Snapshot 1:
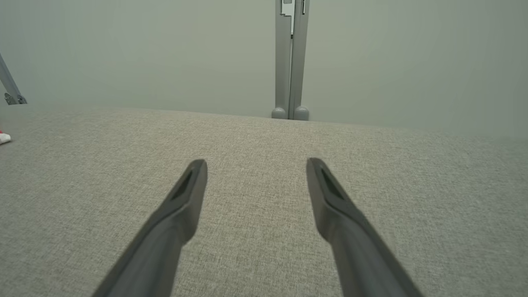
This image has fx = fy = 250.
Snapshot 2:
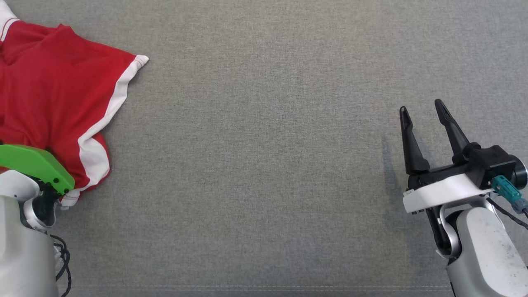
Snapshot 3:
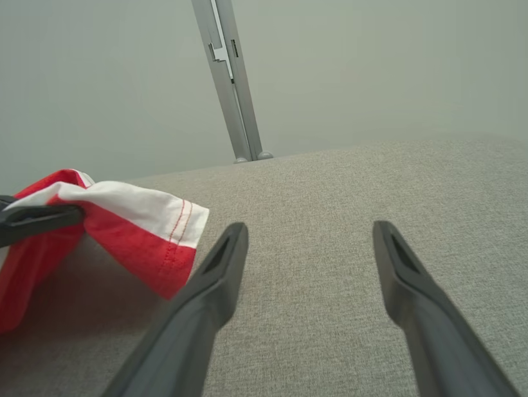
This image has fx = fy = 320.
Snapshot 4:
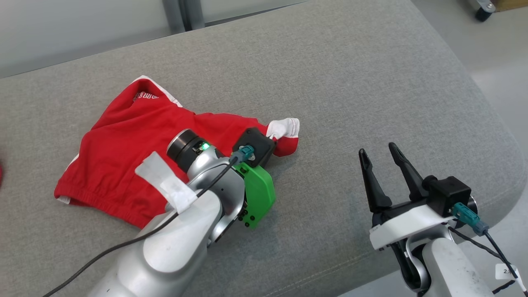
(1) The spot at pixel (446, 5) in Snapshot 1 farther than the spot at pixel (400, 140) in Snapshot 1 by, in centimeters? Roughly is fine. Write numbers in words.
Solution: eighteen centimetres
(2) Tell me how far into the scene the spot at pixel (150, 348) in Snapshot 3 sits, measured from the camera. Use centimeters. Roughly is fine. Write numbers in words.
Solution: six centimetres
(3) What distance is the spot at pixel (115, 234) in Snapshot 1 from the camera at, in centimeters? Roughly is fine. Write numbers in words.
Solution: eighteen centimetres
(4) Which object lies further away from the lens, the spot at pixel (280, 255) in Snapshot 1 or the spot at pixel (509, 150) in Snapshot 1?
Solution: the spot at pixel (509, 150) in Snapshot 1
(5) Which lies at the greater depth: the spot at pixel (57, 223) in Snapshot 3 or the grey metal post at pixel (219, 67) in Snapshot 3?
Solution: the grey metal post at pixel (219, 67) in Snapshot 3
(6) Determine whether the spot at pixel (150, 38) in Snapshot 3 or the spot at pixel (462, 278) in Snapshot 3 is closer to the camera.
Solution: the spot at pixel (462, 278) in Snapshot 3
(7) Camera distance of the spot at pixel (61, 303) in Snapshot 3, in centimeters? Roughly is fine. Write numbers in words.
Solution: twenty-seven centimetres
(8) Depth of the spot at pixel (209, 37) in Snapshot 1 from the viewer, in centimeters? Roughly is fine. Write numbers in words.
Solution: sixty centimetres
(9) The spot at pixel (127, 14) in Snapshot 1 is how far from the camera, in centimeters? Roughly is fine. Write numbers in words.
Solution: sixty centimetres
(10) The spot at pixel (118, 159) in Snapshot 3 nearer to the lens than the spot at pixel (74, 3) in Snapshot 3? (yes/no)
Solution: no
